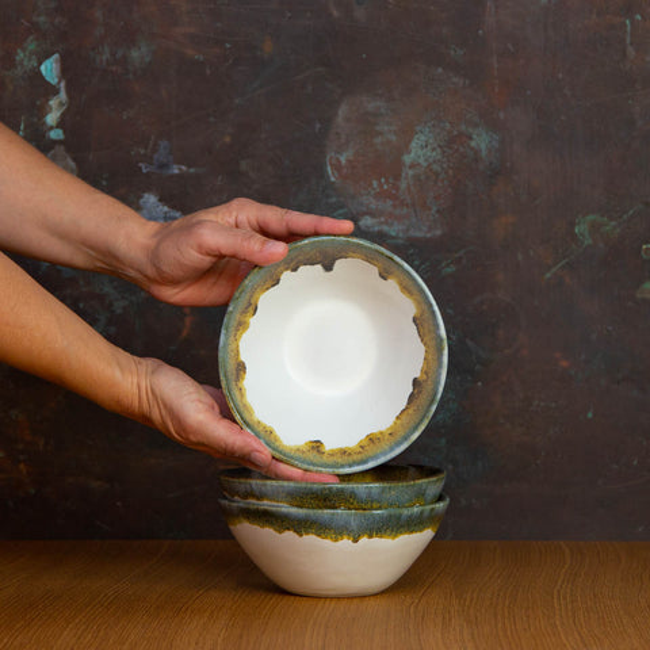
From the image, the width of the bowl rim seen at (234,360) is estimated at 6.6 in.
